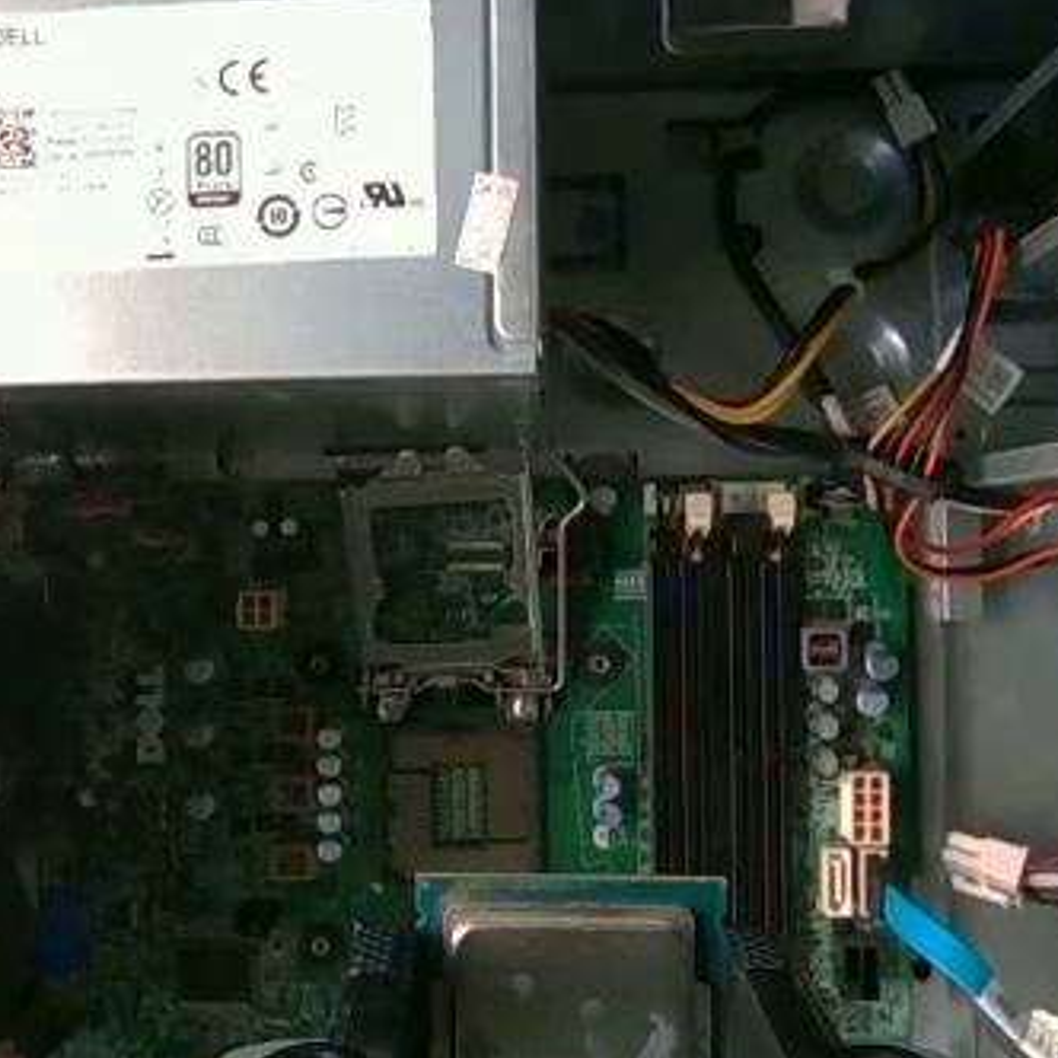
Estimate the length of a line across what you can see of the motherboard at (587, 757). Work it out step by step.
Real span ≈ 22.7 cm
Edges: (62, 790), (911, 737)
Span in the image = √((911 − 62)² + (790 − 737)²) = 851 px
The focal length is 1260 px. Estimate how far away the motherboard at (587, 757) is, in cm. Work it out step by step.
Depth = focal length × real span / span in the image = 1260 × 22.7 / 851 = 33.6 cm
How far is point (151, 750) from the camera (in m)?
0.340
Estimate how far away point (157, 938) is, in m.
0.339
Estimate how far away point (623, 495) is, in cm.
33.7
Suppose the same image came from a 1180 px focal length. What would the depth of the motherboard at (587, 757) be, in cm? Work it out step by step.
Depth = focal length × real span / span in the image = 1180 × 22.7 / 851 = 31.5 cm
